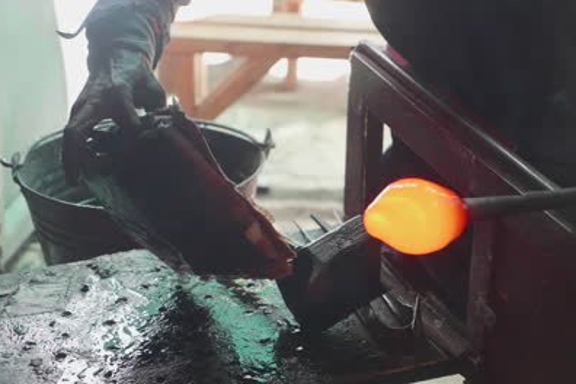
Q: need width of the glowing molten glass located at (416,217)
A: 0.08 m
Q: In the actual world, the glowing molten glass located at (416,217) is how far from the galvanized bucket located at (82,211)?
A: 0.70 m
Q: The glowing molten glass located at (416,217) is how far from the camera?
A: 1.08 m
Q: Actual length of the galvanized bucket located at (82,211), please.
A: 0.33 m
